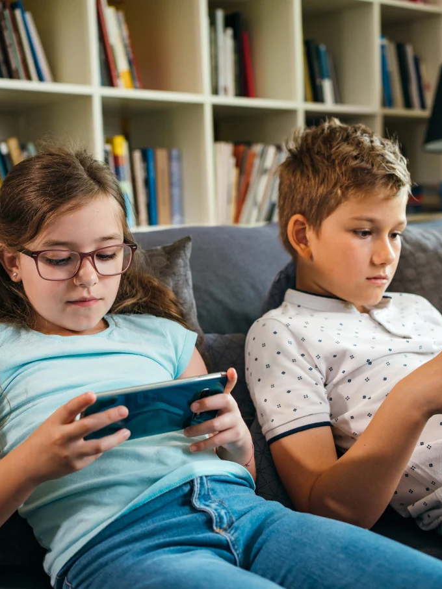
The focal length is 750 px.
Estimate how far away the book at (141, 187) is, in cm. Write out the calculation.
Opposite edges: (137, 148), (143, 226)
Physical span: about 25.4 cm
Span in the image = sqrt((143 - 137)^2 + (226 - 148)^2) = 78 px
Distance from the camera = focal length * physical span / span in the image = 750 * 25.4 / 78 = 244.2 cm
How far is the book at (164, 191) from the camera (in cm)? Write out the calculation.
Opposite edges: (162, 147), (164, 225)
Physical span: about 25.8 cm
Span in the image = sqrt((164 - 162)^2 + (225 - 147)^2) = 78 px
Distance from the camera = focal length * physical span / span in the image = 750 * 25.8 / 78 = 248.1 cm
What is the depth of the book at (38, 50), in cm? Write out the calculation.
Opposite edges: (26, 10), (47, 81)
Physical span: about 22.1 cm
Span in the image = sqrt((47 - 26)^2 + (81 - 10)^2) = 74 px
Distance from the camera = focal length * physical span / span in the image = 750 * 22.1 / 74 = 224.0 cm
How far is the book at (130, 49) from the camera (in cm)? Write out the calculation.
Opposite edges: (119, 9), (139, 88)
Physical span: about 26.1 cm
Span in the image = sqrt((139 - 119)^2 + (88 - 9)^2) = 81 px
Distance from the camera = focal length * physical span / span in the image = 750 * 26.1 / 81 = 241.7 cm
